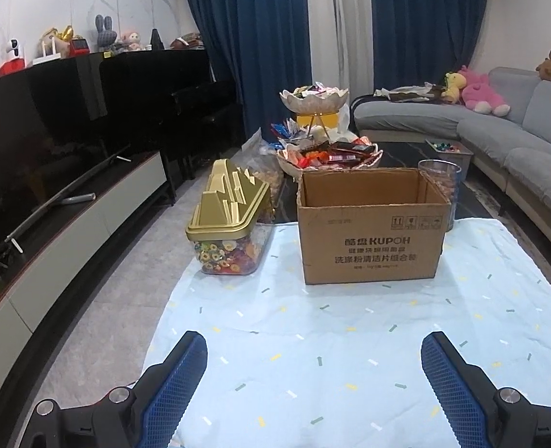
Pixel 396,179 lies at roughly 525 mm from the camera.
The front-to-back separation from pixel 147,313 back to pixel 128,73 is 476 mm.
For pixel 533,265 versus pixel 243,117, closer to the camera is pixel 533,265.
